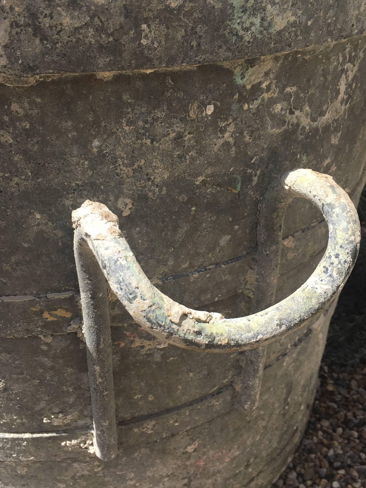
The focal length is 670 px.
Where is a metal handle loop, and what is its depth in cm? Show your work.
Location: (199, 321)
Endpoints: (86, 335), (359, 228)
Apparent size = √((359 − 86)² + (335 − 228)²) = 293 px
True size ≈ 19.0 cm
Distance from the camera = focal length × true size ÷ apparent size = 670 × 19.0 ÷ 293 = 43.4 cm
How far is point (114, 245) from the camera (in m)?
0.41
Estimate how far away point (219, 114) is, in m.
0.45
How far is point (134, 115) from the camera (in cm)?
42.6
